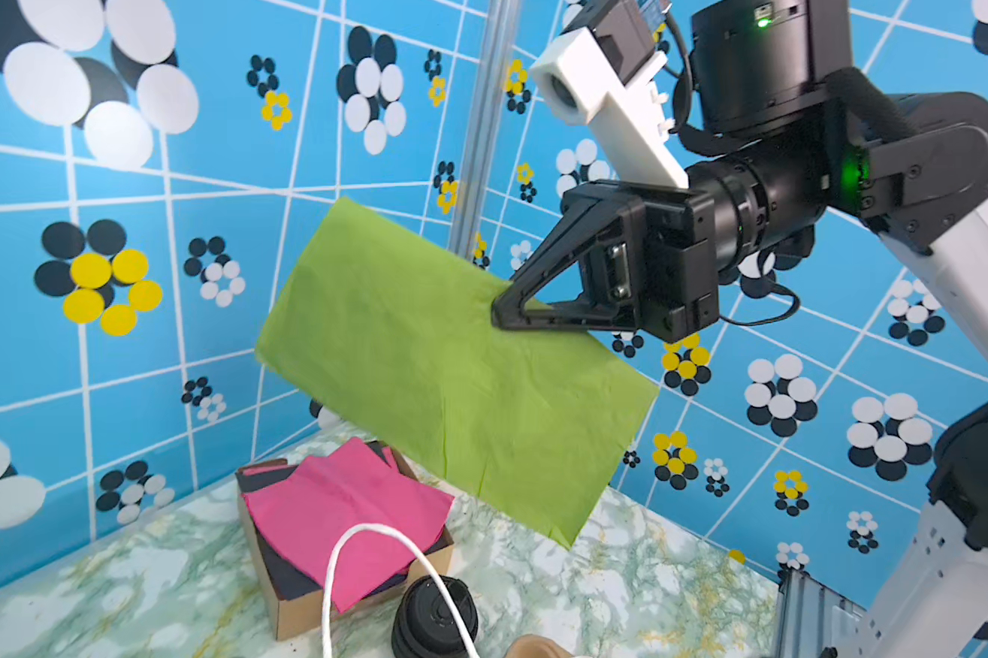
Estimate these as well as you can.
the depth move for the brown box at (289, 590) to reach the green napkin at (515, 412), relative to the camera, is closer
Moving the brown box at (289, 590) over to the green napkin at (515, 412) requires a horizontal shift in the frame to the right.
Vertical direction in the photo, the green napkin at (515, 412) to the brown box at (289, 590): down.
